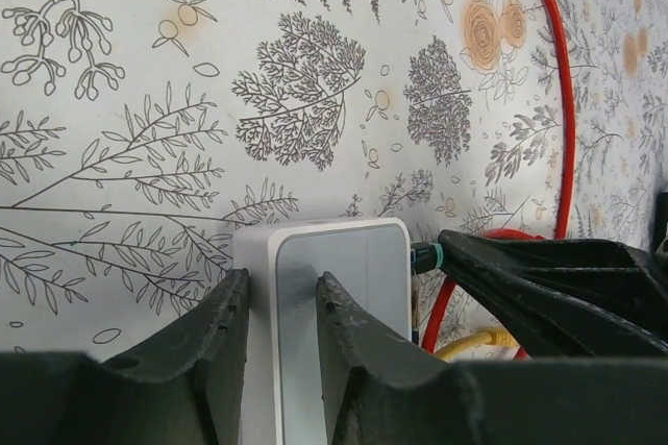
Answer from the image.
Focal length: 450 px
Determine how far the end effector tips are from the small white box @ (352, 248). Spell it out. three centimetres
